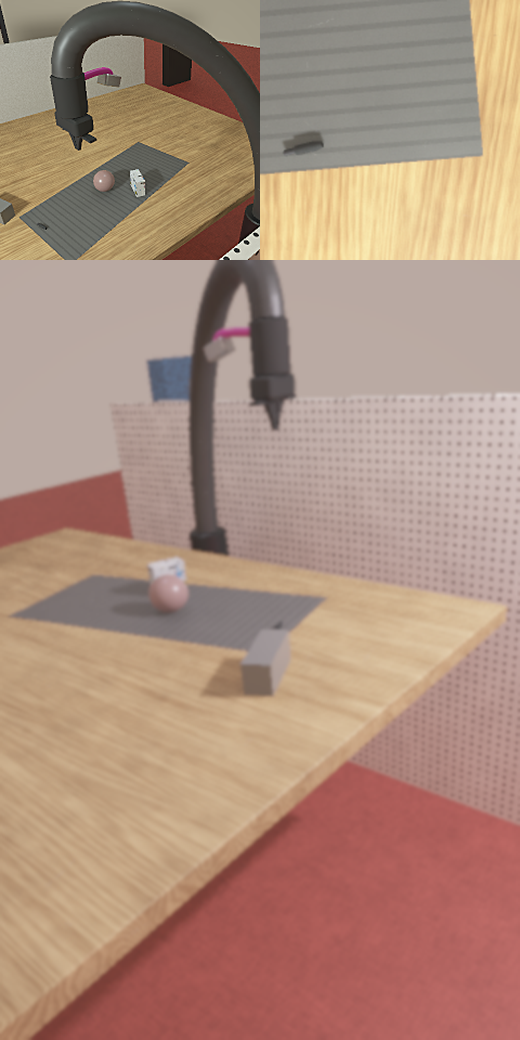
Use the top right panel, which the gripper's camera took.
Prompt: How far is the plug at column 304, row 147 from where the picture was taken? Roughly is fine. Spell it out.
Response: Forty-three centimetres

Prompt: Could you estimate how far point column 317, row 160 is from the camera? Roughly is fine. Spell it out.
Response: Forty-five centimetres

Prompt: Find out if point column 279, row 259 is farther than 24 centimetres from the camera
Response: Yes

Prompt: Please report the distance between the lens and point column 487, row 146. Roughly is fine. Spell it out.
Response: Forty-two centimetres

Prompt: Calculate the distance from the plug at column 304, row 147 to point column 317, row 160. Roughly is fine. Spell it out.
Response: Two centimetres

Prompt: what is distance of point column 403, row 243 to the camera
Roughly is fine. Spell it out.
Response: Forty-six centimetres

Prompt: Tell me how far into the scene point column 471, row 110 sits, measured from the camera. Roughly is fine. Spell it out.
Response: Forty-one centimetres

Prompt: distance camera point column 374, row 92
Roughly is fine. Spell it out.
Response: Forty-two centimetres

